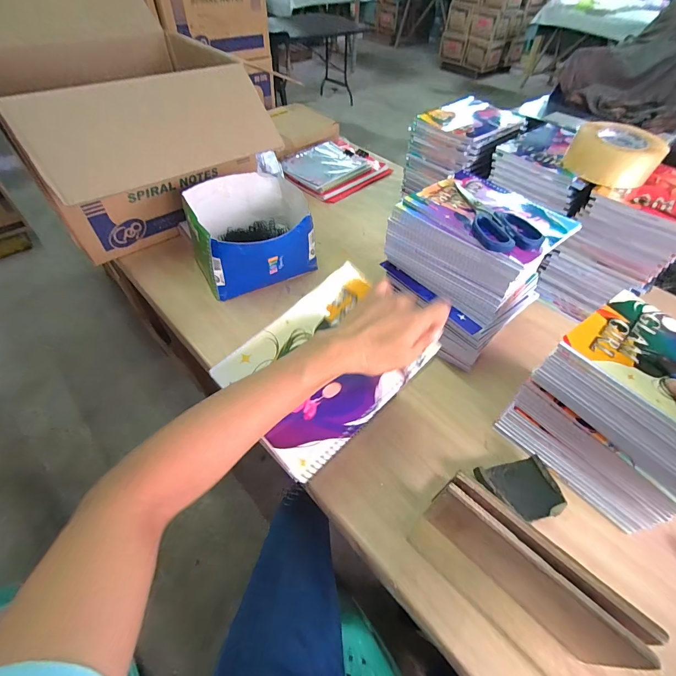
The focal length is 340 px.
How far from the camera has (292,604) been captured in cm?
51.3

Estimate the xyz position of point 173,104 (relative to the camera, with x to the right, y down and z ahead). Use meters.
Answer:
(-0.319, -0.451, 0.657)

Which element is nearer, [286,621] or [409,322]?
[409,322]

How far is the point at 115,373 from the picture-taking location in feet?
5.680

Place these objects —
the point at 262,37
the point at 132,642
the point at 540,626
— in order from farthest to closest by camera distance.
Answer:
the point at 262,37, the point at 540,626, the point at 132,642

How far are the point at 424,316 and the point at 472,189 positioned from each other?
1.057 ft

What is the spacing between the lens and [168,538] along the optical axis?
44.84 inches

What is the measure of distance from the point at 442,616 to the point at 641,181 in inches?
28.45

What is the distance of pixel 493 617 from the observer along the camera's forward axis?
1.200ft

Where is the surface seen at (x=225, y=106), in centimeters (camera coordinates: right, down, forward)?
(-23.6, -48.7, 71.4)

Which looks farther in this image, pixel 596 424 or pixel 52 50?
pixel 52 50

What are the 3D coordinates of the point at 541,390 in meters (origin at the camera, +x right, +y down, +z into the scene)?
(0.257, 0.066, 0.428)

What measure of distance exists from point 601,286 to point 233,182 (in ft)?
2.491

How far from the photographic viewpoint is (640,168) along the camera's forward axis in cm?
55.3

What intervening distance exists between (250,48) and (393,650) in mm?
1972

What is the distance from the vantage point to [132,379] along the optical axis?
1.783 metres

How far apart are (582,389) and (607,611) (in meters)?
0.203

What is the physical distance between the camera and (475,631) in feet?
1.180

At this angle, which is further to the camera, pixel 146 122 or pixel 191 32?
pixel 191 32

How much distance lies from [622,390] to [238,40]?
151.5cm

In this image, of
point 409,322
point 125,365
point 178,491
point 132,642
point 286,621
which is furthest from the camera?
point 125,365

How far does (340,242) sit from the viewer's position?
829 mm

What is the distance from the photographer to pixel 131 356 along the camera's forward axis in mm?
1768
